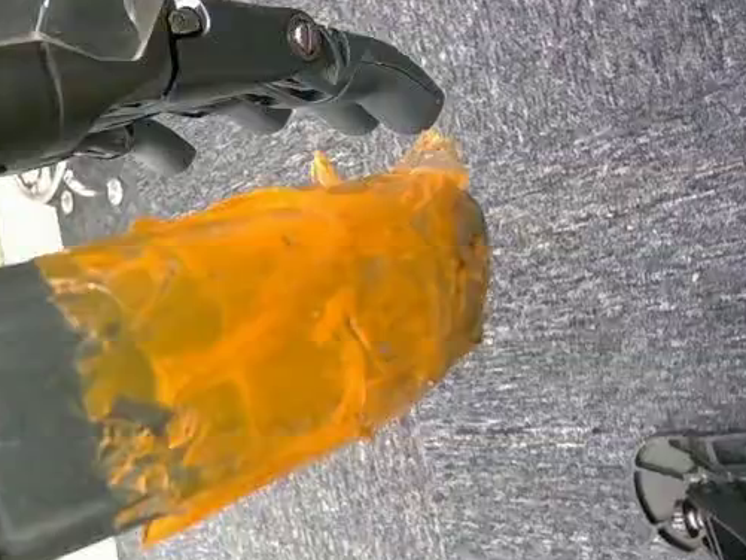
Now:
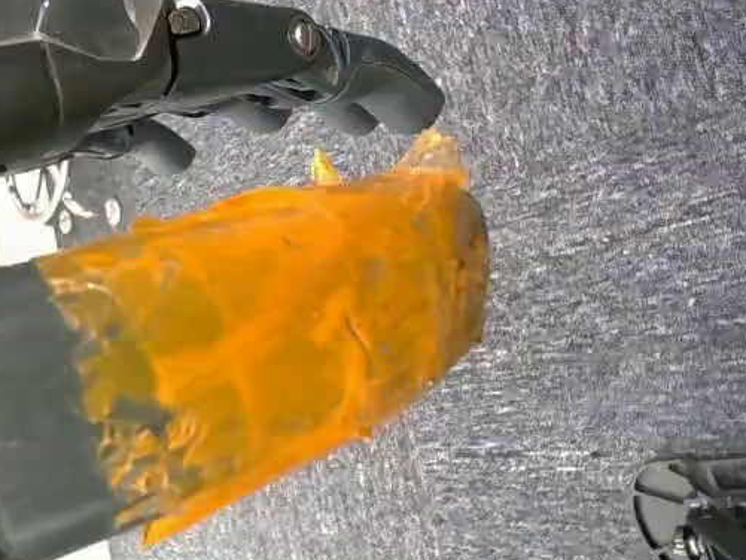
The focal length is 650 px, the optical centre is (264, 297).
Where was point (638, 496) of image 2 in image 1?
[638, 472]
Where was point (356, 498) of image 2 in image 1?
[357, 475]
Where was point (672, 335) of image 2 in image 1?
[675, 311]
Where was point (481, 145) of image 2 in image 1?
[485, 120]
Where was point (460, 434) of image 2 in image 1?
[462, 411]
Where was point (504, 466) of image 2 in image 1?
[504, 443]
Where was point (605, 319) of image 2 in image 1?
[607, 295]
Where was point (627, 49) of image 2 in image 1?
[634, 21]
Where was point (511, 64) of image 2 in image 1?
[516, 37]
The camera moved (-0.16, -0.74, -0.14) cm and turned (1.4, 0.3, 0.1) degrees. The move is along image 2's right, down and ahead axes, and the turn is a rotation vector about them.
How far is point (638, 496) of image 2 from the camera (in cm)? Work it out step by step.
Same point in image 1: (638, 472)
Lens distortion: small
With the camera's turn undone = (638, 472) rotated by (-1.4, -0.3, -0.1) degrees = (636, 488)
Parallax in y = 488 - 496 = -8 px, too small to triangulate
Estimated depth ≈ 54.5 cm
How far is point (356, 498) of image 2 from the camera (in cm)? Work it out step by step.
Same point in image 1: (357, 475)
Lens distortion: small
With the camera's turn undone = (357, 475) rotated by (-1.4, -0.3, -0.1) degrees = (354, 492)
Parallax in y = 492 - 498 = -6 px, too small to triangulate
Estimated depth ≈ 78.4 cm
